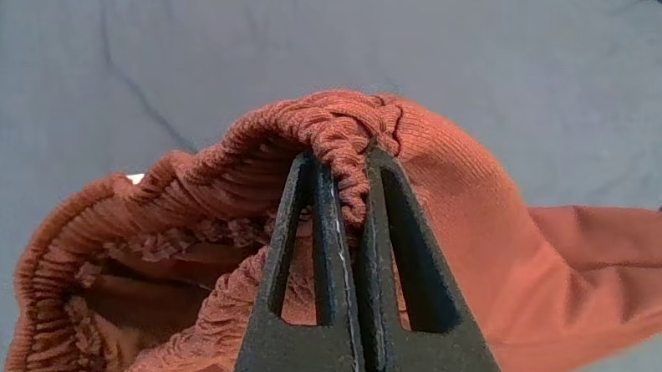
Query: Which sits closer to the camera, point 573,195 or point 609,61, in this frame? Answer in a sentence.
Result: Point 573,195 is closer to the camera.
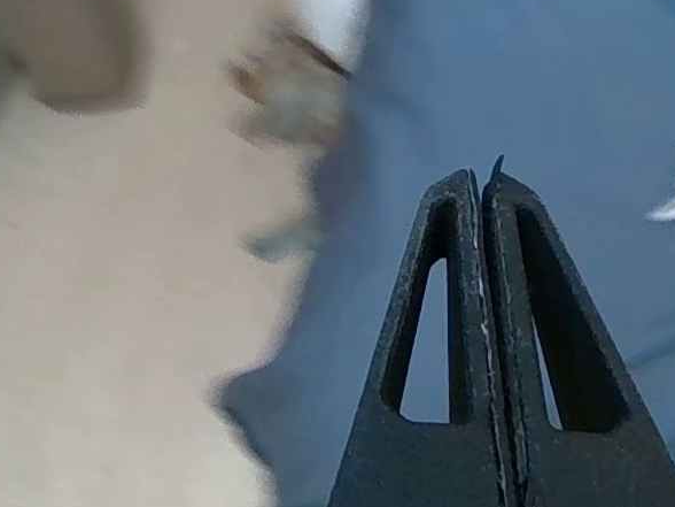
Query: Which sits closer to the camera, point 230,222 or point 364,155, in this frame? Answer in a sentence.
Result: Point 364,155 is closer to the camera.
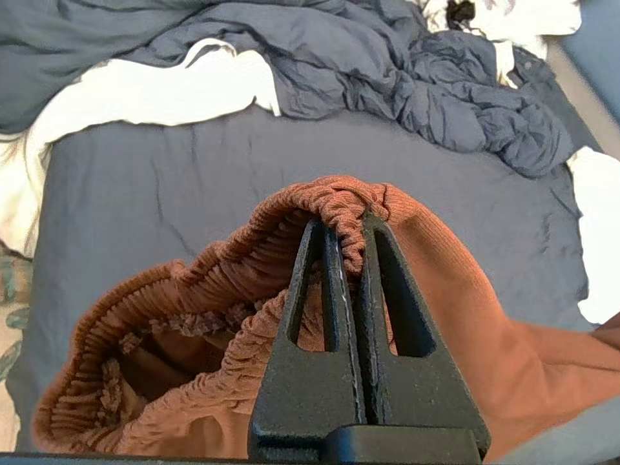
Query: Which sits closer to the camera, point 188,59 or point 550,203, in this frame? Answer in a sentence.
Result: Point 188,59 is closer to the camera.
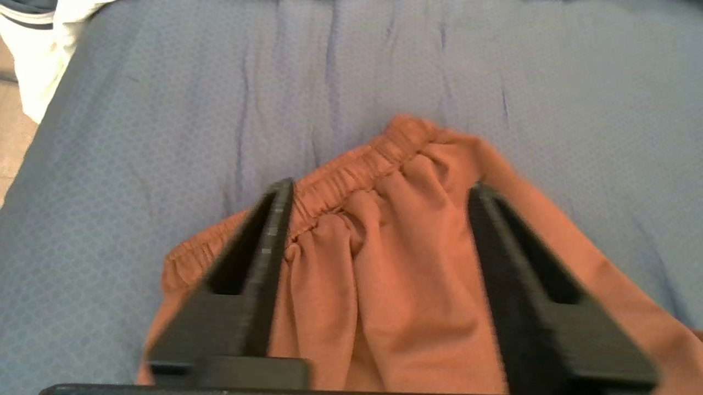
Query: Which sits closer to the camera, point 141,179 or point 463,16, in this frame? Answer in a sentence.
Result: Point 141,179 is closer to the camera.
